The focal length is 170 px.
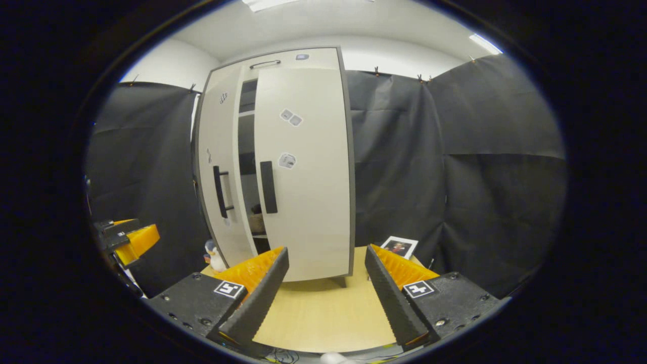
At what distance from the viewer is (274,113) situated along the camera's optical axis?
35.2 centimetres

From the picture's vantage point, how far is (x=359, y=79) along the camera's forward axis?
2.974 feet

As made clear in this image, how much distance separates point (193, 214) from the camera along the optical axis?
2.819 ft

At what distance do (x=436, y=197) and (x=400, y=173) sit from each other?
36.2 centimetres

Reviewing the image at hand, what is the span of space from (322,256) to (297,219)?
17.2 centimetres

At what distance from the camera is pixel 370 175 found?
39.53 inches

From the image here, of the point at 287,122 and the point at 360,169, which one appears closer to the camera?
the point at 287,122

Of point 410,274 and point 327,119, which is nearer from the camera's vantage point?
point 410,274

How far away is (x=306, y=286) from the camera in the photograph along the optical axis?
0.580 m

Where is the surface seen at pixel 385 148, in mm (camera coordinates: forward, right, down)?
(975, 398, -275)

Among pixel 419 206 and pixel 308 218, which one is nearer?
pixel 308 218

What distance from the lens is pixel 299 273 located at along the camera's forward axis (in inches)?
18.44

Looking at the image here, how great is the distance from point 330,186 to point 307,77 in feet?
1.206

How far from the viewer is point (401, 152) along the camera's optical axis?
3.187ft

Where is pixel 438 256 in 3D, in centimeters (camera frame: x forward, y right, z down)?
(99.3, 98.2, 68.8)

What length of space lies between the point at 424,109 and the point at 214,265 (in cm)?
168.5

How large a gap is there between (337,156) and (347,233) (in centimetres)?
27.0

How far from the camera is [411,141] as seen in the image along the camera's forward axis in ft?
3.138

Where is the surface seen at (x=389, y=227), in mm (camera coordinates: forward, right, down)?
(1044, 464, 334)

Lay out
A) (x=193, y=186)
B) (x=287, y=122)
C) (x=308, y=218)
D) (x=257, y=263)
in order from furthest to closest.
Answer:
1. (x=193, y=186)
2. (x=308, y=218)
3. (x=287, y=122)
4. (x=257, y=263)

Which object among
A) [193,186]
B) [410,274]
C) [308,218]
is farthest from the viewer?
[193,186]

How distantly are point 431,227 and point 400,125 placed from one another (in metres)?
0.889

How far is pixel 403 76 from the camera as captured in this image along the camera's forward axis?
2.854 feet
